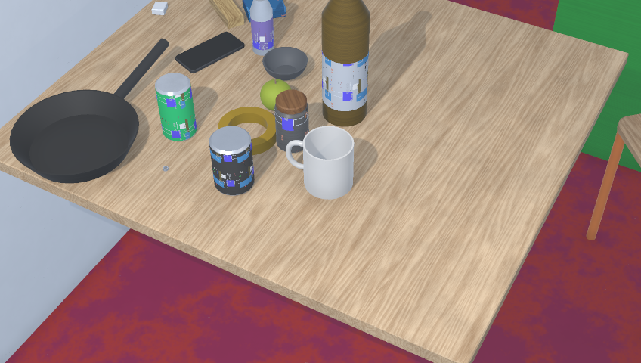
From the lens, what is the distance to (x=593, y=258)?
8.905ft

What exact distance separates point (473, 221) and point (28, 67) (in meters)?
1.143

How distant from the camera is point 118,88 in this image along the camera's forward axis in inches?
71.35

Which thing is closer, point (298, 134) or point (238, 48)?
point (298, 134)

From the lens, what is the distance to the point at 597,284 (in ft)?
8.676

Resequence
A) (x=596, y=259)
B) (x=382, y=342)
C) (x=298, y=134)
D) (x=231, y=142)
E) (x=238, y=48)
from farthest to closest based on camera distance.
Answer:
(x=596, y=259) → (x=382, y=342) → (x=238, y=48) → (x=298, y=134) → (x=231, y=142)

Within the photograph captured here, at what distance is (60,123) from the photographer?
71.04 inches

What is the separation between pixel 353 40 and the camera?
1653 mm

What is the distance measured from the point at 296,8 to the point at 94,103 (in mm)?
529

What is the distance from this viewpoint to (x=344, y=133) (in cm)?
164.8

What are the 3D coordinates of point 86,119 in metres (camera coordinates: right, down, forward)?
(-0.462, -0.123, 1.813)

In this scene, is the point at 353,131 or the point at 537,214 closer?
the point at 537,214

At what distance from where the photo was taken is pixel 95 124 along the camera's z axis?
1802 mm

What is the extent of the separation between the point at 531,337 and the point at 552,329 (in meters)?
0.068

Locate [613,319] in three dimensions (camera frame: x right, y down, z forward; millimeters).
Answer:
(815, 384, 2558)

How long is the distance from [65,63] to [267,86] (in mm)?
713

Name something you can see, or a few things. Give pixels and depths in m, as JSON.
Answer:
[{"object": "can", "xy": [232, 160], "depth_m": 1.601}, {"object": "phone", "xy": [209, 52], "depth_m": 1.955}]

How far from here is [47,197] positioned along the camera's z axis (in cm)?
238.8
